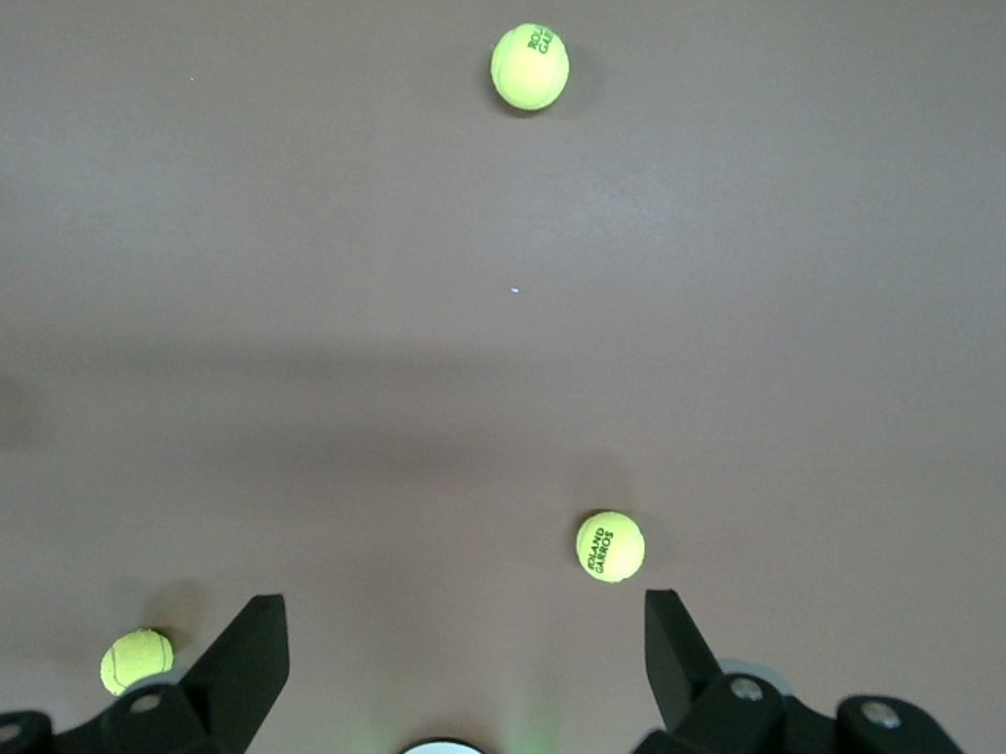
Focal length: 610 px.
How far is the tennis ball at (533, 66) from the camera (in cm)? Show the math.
True size: about 6.7 cm
Edges: (491, 66), (568, 66)
Size in pixels = 568 - 491 = 77 px
Distance from the camera = focal length * true size / size in pixels = 610 * 6.7 / 77 = 53.1 cm
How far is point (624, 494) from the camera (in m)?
0.642
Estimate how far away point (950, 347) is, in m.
0.611
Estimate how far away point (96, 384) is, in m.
0.625
